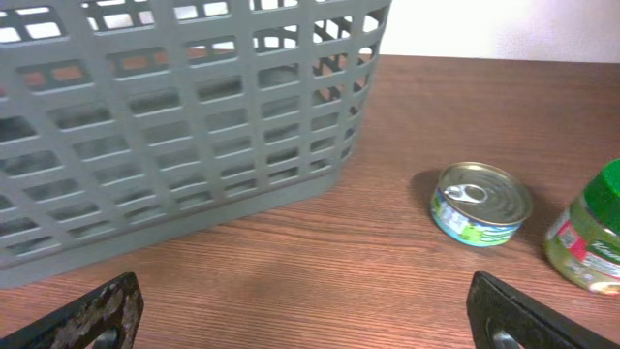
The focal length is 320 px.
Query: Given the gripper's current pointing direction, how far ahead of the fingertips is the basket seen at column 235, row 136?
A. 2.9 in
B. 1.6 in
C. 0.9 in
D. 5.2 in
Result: D. 5.2 in
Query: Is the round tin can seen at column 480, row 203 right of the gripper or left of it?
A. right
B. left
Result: A. right
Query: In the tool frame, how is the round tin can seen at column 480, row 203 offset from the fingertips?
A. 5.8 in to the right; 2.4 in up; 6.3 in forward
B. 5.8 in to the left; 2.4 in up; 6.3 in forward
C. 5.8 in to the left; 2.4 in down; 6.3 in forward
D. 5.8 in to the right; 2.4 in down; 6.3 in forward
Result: D. 5.8 in to the right; 2.4 in down; 6.3 in forward
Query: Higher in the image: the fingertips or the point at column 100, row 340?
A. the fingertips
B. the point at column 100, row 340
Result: A. the fingertips
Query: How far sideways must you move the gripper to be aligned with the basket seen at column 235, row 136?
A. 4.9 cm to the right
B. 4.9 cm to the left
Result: B. 4.9 cm to the left
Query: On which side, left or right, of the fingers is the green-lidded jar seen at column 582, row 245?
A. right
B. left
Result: A. right
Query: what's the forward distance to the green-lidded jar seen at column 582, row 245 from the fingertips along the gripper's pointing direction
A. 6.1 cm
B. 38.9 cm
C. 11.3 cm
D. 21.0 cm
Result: C. 11.3 cm
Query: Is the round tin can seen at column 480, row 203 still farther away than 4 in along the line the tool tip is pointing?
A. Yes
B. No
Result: A. Yes
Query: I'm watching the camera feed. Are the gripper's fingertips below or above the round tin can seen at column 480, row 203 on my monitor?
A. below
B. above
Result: A. below
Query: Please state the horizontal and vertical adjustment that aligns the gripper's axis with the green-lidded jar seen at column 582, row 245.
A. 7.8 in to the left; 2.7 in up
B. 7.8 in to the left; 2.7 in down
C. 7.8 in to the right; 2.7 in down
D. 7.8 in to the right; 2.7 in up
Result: C. 7.8 in to the right; 2.7 in down
